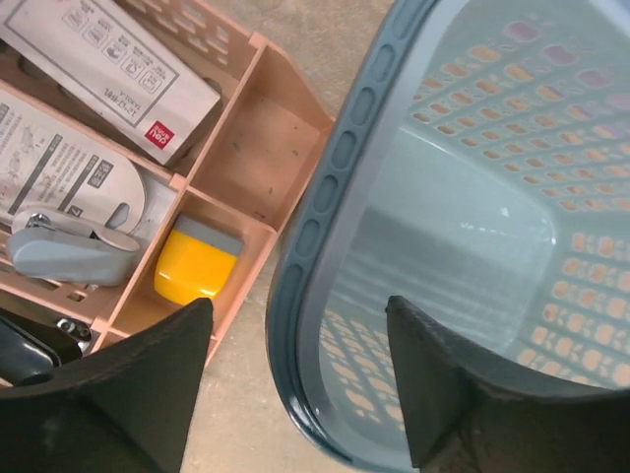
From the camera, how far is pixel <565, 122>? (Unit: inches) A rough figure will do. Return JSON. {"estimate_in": 9}
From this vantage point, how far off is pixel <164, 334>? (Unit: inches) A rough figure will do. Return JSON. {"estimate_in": 4}
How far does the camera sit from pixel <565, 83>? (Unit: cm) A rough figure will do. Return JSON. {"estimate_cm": 19}
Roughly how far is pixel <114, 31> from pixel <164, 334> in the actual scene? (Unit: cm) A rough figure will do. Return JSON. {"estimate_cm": 20}
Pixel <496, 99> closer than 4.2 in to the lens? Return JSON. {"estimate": false}
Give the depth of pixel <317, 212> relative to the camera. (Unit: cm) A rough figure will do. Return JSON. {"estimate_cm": 12}
